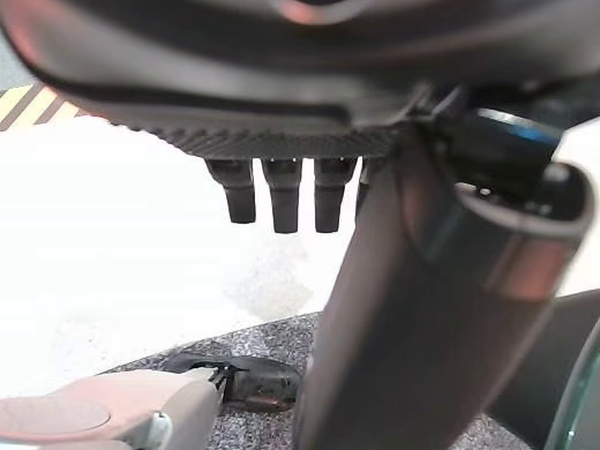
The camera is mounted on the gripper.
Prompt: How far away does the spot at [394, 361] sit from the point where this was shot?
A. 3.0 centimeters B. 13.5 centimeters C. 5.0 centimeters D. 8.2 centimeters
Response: D.

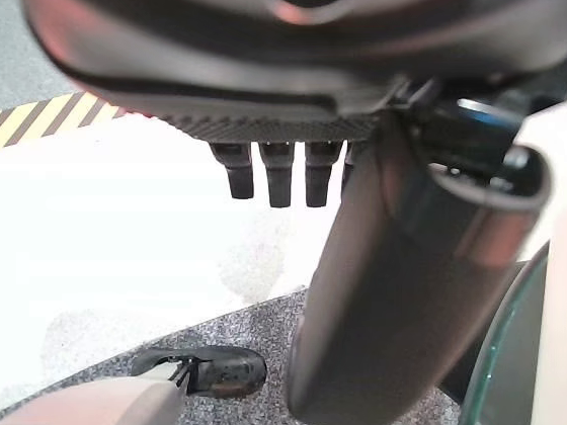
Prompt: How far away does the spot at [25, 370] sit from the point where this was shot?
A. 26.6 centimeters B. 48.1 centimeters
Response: B.

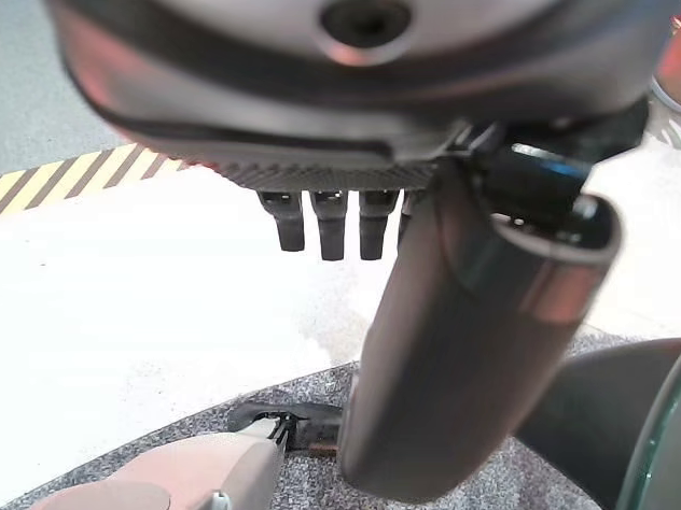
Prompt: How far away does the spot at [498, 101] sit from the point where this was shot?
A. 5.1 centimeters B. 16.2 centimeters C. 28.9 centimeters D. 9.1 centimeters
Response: A.

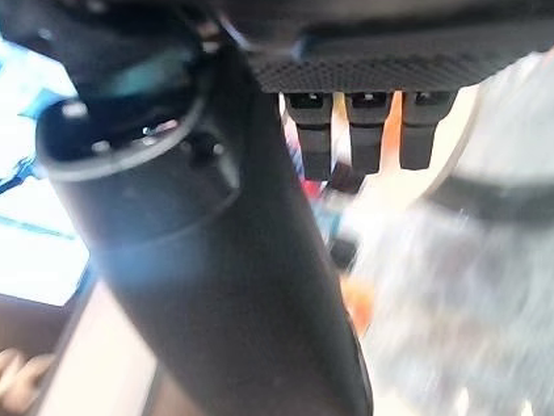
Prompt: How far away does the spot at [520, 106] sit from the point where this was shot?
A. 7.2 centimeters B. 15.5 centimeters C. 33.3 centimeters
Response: C.

